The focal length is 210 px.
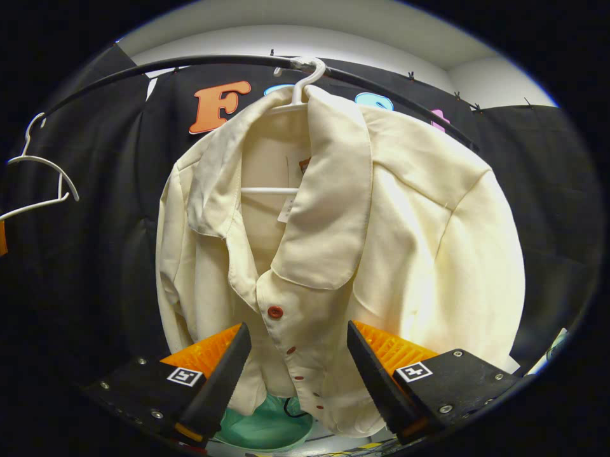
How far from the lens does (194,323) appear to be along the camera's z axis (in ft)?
0.688

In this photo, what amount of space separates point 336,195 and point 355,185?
16 millimetres

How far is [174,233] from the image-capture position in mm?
198

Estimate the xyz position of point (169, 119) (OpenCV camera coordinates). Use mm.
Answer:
(-669, -635, 709)

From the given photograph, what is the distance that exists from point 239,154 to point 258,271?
0.136 meters

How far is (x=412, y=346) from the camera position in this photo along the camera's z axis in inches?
3.27

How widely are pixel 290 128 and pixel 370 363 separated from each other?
9.42 inches

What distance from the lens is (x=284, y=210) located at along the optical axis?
0.198 m

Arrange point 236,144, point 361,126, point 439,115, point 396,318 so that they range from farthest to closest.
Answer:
point 439,115
point 236,144
point 361,126
point 396,318

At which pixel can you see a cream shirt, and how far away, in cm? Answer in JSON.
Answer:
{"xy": [330, 254], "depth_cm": 15.5}

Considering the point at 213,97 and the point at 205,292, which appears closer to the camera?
the point at 205,292

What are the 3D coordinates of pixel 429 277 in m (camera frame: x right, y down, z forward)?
(0.081, 0.035, 0.110)

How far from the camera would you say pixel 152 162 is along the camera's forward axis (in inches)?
27.46

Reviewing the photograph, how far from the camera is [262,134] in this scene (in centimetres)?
19.7

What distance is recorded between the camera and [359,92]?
2.476ft

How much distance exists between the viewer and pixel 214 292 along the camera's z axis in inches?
7.29

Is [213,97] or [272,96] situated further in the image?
[213,97]

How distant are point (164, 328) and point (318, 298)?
26.8cm

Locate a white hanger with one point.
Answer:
(299, 86)
